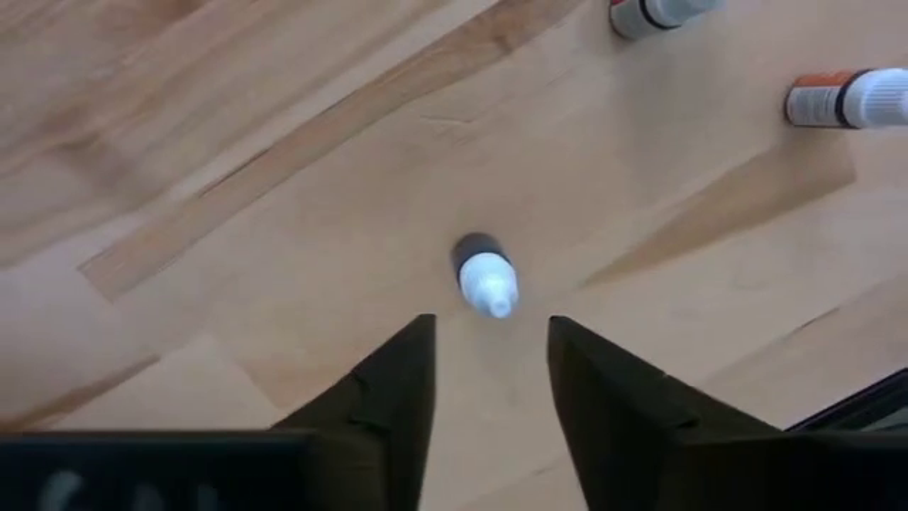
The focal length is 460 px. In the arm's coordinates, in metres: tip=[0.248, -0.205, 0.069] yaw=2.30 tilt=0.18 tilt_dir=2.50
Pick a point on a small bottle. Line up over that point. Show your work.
Small bottle: at (487, 276)
Going straight down, the gripper lands at: (470, 286)
Offset right in the image: about 0.005 m
Offset up in the image: about 0.003 m
Image right, in the arm's axes = (cos(yaw), sin(yaw)) = (cos(2.30), sin(2.30)) = (-0.666, 0.746)
Image up, in the arm's axes = (-sin(yaw), cos(yaw)) = (-0.746, -0.666)
Move = offset right * image right + offset up * image up = 0.005 * (-0.666, 0.746) + 0.003 * (-0.746, -0.666) = (-0.006, 0.002) m
Goal = tip + move = (0.248, -0.205) + (-0.006, 0.002) = (0.242, -0.203) m
Length of the move = sqrt((-0.006)^2 + 0.002^2) = 0.006 m
Already lined up (within 0.02 m)? 0.006 < 0.02, so yes
